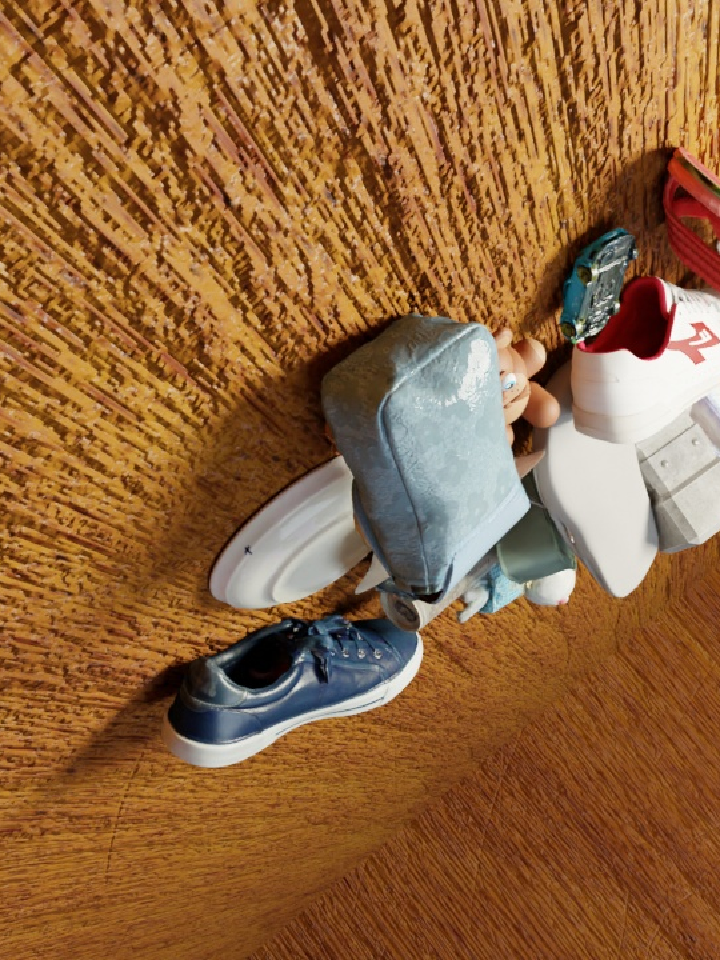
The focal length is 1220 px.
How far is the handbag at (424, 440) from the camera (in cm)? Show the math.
Edge pixels: (387, 326), (464, 576)
Physical size across the line of sight ≈ 17.3 cm
Size in pixels = sqrt((464 - 387)^2 + (576 - 326)^2) = 262 px
Distance from the camera = focal length * physical size / size in pixels = 1220 * 17.3 / 262 = 80.6 cm
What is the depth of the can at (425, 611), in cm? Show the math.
Edge pixels: (379, 596), (497, 559)
Physical size across the line of sight ≈ 12.1 cm
Size in pixels = sqrt((497 - 379)^2 + (596 - 559)^2) = 124 px
Distance from the camera = focal length * physical size / size in pixels = 1220 * 12.1 / 124 = 119.0 cm
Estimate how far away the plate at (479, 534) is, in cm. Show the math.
Edge pixels: (355, 589), (533, 468)
Physical size across the line of sight ≈ 17.2 cm
Size in pixels = sqrt((533 - 355)^2 + (589 - 468)^2) = 215 px
Distance from the camera = focal length * physical size / size in pixels = 1220 * 17.2 / 215 = 97.6 cm
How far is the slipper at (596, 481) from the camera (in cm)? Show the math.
Edge pixels: (548, 383), (658, 553)
Physical size across the line of sight ≈ 18.6 cm
Size in pixels = sqrt((658 - 548)^2 + (553 - 383)^2) = 202 px
Distance from the camera = focal length * physical size / size in pixels = 1220 * 18.6 / 202 = 112.3 cm
